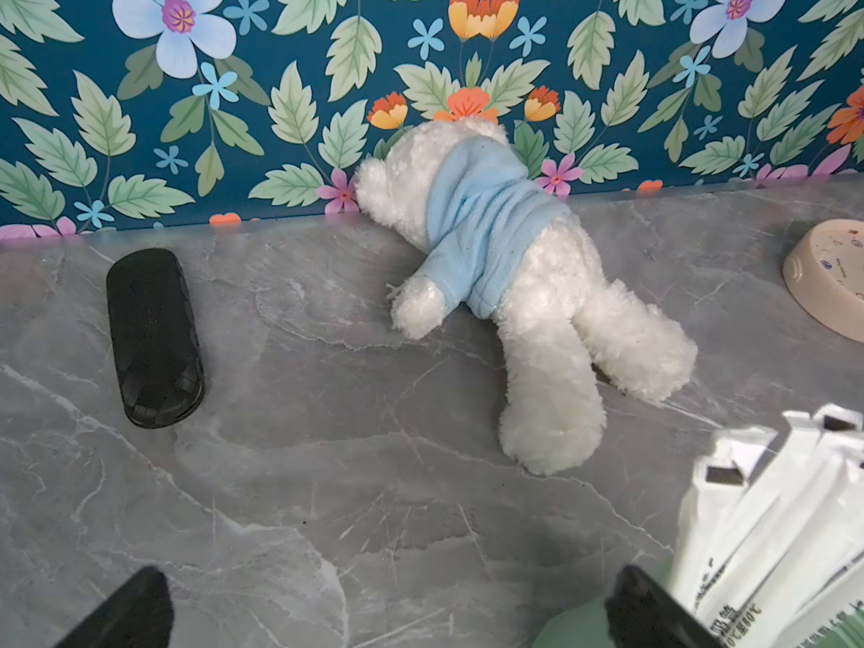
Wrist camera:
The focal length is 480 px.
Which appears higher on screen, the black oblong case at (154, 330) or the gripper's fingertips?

the black oblong case at (154, 330)

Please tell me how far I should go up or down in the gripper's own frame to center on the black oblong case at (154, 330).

down by 9.2 cm

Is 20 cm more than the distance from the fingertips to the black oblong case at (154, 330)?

no

